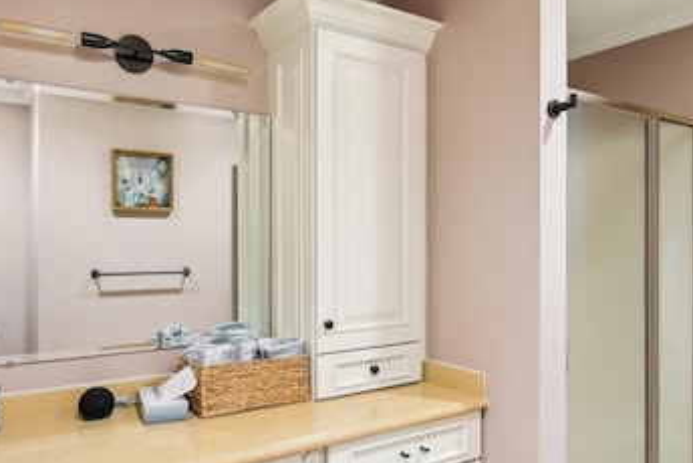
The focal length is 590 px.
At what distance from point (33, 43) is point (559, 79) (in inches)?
65.6

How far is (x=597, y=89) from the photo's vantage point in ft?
10.6

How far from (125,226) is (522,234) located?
1318 millimetres

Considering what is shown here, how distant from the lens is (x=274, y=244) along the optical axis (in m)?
2.19

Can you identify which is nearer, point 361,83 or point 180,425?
point 180,425

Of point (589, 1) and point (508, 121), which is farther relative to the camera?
point (589, 1)

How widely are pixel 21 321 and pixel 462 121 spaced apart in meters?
1.61

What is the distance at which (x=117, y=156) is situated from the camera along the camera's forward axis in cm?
197

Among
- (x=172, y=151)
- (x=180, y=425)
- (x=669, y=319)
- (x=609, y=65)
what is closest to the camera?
(x=180, y=425)

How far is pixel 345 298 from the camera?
2.03 meters

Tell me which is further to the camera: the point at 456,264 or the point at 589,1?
the point at 589,1

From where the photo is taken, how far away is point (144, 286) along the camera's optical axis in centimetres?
200

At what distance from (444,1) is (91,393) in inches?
71.8

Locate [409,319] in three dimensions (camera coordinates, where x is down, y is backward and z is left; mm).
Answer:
(330, -2176, -237)

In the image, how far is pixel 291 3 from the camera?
1997mm

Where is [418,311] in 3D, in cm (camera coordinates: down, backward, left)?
(30, -220, -27)

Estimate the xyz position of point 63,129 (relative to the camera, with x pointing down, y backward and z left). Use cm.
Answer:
(-32, -189, 91)

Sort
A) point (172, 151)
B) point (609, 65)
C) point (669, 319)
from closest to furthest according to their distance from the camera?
1. point (172, 151)
2. point (669, 319)
3. point (609, 65)

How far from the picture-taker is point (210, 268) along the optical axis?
83.4 inches

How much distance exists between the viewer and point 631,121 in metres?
2.45

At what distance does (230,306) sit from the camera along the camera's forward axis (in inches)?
84.9

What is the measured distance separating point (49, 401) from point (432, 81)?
1.72 metres

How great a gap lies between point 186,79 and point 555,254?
140 cm
